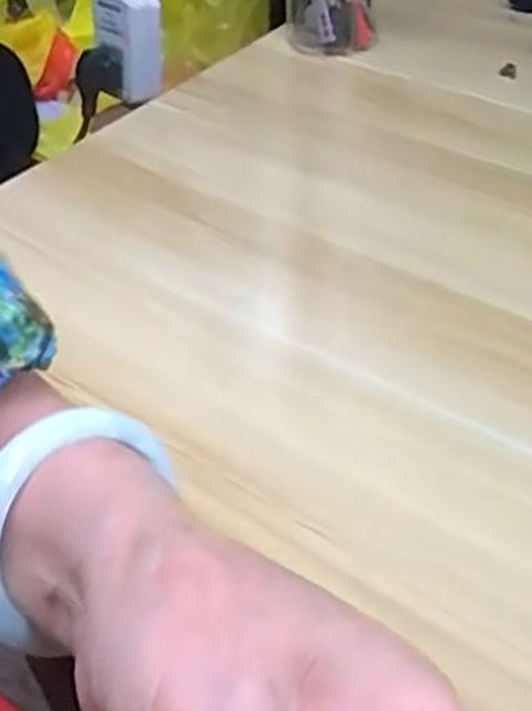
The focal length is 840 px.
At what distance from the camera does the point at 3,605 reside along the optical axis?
22.6 cm

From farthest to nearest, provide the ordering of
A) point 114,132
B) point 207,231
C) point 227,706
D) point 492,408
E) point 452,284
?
point 114,132 > point 207,231 > point 452,284 > point 492,408 > point 227,706

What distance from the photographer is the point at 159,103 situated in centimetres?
68.7

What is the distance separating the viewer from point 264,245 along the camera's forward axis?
542mm

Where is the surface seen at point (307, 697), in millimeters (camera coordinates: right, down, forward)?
(8, 64, 156)

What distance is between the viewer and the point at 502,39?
29.08 inches

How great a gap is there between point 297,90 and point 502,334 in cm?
33.1

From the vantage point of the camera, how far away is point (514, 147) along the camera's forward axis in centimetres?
59.4

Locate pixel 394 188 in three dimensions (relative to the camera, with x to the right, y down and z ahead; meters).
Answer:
(0.089, -0.116, 0.580)

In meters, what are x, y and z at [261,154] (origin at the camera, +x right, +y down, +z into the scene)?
(-0.003, -0.151, 0.631)

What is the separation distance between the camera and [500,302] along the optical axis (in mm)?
484

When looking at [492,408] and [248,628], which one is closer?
[248,628]

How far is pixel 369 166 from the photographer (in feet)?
1.983

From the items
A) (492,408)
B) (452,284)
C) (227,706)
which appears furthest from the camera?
(452,284)

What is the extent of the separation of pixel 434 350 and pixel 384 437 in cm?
7.3

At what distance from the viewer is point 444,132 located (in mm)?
625

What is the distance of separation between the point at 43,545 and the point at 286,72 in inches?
23.06

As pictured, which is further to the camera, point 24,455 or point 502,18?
point 502,18

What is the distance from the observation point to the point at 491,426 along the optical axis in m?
0.411

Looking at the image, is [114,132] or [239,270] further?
[114,132]

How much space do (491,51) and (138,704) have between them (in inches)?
26.95

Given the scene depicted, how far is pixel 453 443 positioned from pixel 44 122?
705 millimetres

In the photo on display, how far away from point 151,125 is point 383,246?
0.244 meters
